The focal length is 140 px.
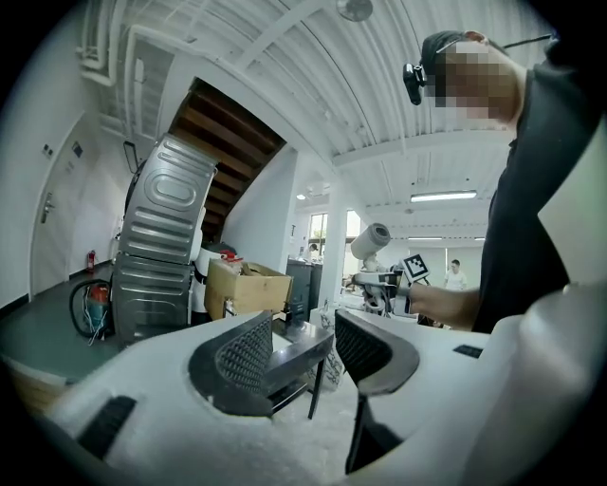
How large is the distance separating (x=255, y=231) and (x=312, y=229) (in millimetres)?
2472

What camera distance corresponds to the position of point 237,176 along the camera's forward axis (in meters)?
1.88

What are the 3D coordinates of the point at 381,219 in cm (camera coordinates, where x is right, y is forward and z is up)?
(241.2, 406.0, 66.0)

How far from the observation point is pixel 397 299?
0.30 m

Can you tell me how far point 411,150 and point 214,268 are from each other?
243.5 cm

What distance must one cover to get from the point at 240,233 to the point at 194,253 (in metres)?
1.19

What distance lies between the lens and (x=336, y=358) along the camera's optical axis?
1.14m

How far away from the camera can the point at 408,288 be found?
0.29 metres

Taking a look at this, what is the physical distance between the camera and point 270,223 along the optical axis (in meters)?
1.64

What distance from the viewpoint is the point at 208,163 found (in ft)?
2.91

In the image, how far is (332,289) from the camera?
1.90m

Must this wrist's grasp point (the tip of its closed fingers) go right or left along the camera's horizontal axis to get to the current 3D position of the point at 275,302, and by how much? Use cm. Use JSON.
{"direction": "left", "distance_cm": 23.4}

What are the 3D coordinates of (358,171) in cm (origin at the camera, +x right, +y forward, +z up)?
(95.3, 222.0, 119.7)

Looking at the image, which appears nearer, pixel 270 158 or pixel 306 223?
pixel 270 158

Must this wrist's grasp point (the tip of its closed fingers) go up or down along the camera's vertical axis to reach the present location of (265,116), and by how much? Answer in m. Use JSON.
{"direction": "up", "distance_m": 1.333}

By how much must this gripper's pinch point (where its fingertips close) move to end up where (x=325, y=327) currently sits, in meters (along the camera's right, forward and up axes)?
(0.217, 1.190, -0.807)

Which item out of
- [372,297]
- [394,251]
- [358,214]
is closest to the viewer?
[372,297]

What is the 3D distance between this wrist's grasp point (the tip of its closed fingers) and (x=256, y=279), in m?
0.93

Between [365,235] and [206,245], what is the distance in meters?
1.74

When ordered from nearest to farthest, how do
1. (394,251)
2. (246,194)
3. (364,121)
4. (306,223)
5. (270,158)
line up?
(364,121), (270,158), (246,194), (306,223), (394,251)

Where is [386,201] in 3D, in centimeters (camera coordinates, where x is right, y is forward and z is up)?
(193.9, 300.6, 92.1)

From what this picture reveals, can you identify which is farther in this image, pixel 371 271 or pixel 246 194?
pixel 246 194

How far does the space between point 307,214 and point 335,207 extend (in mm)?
1942

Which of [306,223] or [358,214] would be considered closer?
[358,214]

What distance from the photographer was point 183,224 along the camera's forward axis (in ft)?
2.59

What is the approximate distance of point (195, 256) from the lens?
0.89 m

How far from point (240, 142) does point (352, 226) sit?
146.34 inches
